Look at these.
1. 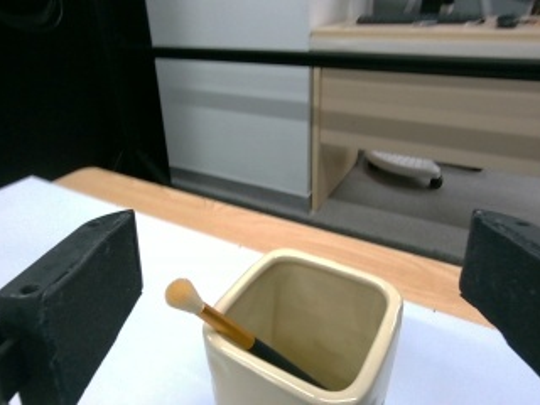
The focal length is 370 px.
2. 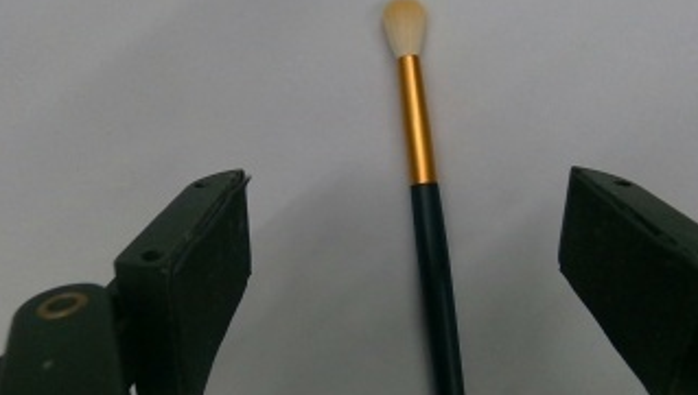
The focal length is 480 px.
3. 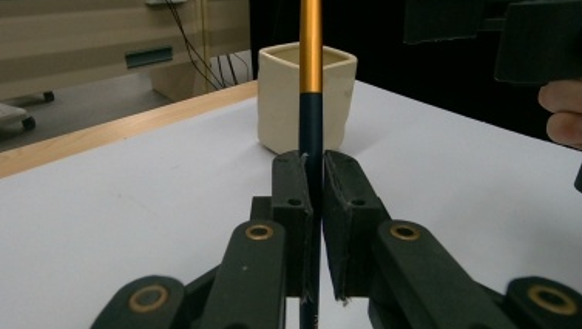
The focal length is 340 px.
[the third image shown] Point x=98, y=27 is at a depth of forty-eight inches.
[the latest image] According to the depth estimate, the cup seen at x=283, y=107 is thirteen inches from the camera.
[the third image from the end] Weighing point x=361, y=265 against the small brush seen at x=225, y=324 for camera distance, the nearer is the small brush seen at x=225, y=324.
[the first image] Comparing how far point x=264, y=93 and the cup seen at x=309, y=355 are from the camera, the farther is point x=264, y=93.
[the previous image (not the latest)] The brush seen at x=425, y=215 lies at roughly five inches from the camera.
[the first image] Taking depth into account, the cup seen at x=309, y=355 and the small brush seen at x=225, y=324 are four inches apart.
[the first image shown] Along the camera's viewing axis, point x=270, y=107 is fifty-nine inches out.
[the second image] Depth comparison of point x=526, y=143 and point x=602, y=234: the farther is point x=526, y=143.
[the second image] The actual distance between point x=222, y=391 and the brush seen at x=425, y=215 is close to three inches.
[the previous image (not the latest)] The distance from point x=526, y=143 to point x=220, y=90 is three inches.
